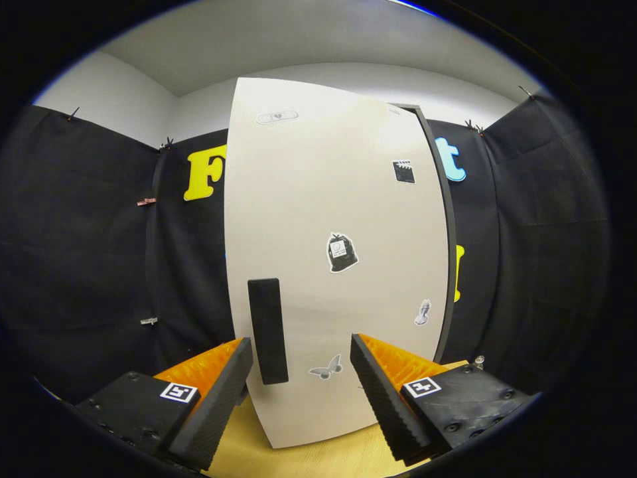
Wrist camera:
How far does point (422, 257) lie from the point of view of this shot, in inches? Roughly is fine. 12 in.
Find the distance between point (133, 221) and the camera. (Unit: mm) 784 mm.
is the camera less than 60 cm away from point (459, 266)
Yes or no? No.
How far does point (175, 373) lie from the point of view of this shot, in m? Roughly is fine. 0.07 m.
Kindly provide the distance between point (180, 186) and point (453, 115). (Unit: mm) 1662 mm.
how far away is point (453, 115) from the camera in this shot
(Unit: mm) 922 mm.
